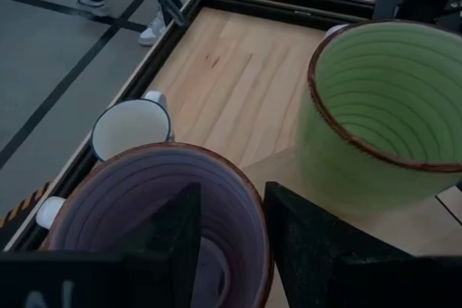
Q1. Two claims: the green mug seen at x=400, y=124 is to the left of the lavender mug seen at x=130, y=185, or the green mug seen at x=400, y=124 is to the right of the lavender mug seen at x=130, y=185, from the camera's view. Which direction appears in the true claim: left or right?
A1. right

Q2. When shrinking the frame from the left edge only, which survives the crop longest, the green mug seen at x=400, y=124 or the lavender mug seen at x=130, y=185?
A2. the green mug

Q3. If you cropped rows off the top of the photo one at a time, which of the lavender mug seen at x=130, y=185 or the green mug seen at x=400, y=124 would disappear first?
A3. the green mug

